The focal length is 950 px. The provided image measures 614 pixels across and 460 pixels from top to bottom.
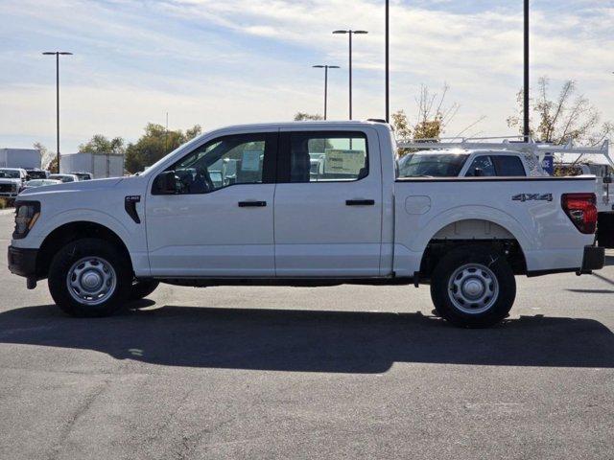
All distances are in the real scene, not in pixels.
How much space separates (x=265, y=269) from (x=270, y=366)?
2165mm

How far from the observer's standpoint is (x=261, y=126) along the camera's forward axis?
9.89 m

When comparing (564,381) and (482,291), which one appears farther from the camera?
(482,291)

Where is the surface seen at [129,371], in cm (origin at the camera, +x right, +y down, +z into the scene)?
(-138, 110, 742)

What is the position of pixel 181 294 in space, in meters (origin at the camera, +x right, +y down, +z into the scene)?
(-1.61, 0.83, 12.23)

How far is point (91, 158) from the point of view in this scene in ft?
209

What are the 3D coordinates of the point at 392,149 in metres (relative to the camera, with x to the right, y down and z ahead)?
(0.87, -0.81, 9.68)

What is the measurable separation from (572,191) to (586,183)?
17 cm

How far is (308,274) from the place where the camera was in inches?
380

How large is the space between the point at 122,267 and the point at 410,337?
3.13 m

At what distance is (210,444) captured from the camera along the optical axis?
18.0 ft

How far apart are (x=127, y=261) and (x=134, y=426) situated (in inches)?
173

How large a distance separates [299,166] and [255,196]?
56 centimetres

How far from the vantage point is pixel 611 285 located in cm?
1346

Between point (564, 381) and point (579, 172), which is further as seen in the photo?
point (579, 172)

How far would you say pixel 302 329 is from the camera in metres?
9.46

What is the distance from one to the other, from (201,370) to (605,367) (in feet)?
10.6

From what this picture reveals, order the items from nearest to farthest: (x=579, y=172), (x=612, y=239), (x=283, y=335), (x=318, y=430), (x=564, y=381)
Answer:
(x=318, y=430) → (x=564, y=381) → (x=283, y=335) → (x=612, y=239) → (x=579, y=172)

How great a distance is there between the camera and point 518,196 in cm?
945

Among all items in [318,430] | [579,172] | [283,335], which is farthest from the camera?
[579,172]

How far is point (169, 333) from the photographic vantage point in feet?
30.2

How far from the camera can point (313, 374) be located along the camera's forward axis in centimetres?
735

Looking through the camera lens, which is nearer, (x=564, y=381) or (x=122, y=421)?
(x=122, y=421)
